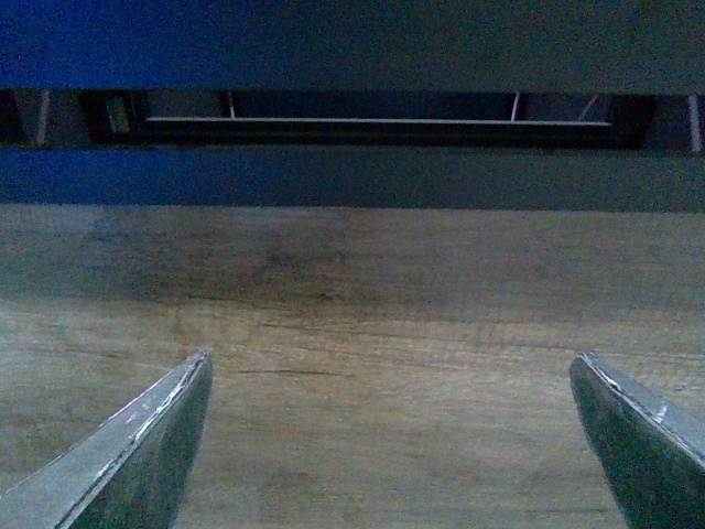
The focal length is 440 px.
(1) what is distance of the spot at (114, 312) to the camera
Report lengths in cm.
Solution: About 28.3 centimetres from the camera.
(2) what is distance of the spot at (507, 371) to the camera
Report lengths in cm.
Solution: About 29.4 centimetres from the camera.
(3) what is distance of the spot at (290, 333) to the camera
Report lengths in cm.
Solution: About 28.5 centimetres from the camera.
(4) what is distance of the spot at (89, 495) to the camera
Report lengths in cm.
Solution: About 6.1 centimetres from the camera.
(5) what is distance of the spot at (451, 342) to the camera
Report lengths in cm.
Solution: About 28.5 centimetres from the camera.
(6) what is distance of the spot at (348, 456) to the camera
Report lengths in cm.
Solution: About 33.9 centimetres from the camera.
